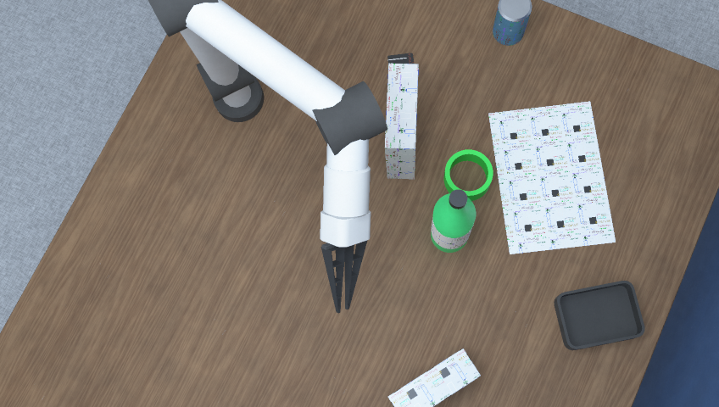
What's the range from the camera to the box near [437, 382]? Answer: Roughly 1.53 m from the viewpoint.
camera to the bottle near [452, 221] distance pls Answer: Somewhere near 1.48 m.
Quick sanity check: pixel [238, 100] more than 3 m out from the camera? Answer: no
Camera distance of pixel [588, 291]? Answer: 1.64 m.
Need depth of pixel [583, 299] from the camera. Answer: It's about 1.65 m away.
Find the distance between the box near [437, 382] and pixel [238, 100]. Answer: Best guess: 0.68 m.
Quick sanity check: pixel [517, 140] more than 2 m out from the camera? Answer: no
Say which is more distant from the camera: pixel [326, 182] or pixel [550, 130]. Answer: Pixel [550, 130] is further away.
